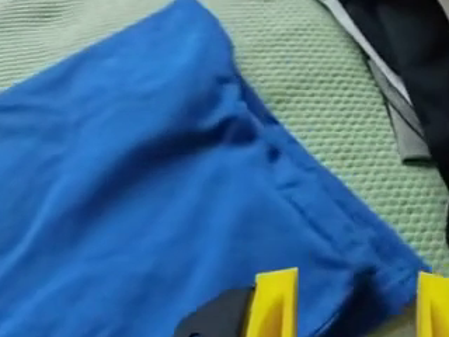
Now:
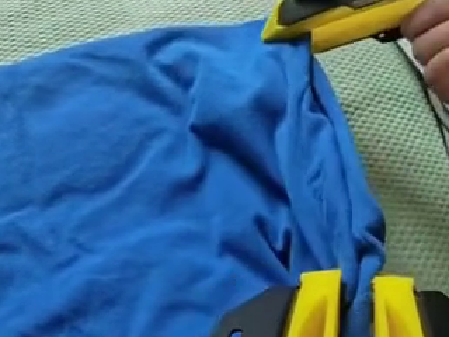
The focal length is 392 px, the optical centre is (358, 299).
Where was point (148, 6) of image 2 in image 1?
[63, 35]
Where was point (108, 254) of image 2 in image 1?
[22, 317]
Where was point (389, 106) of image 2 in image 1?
[320, 90]
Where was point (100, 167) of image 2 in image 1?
[11, 227]
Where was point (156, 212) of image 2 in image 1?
[61, 266]
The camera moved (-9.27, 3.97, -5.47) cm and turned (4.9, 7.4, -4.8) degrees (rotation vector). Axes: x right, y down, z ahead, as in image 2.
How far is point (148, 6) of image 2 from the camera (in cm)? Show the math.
Match in image 1: (63, 35)
Lens distortion: too large to triangulate
Depth by eye: about 31.8 cm
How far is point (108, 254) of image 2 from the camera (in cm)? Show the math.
Match in image 1: (22, 317)
Lens distortion: too large to triangulate
Depth by eye: about 23.9 cm
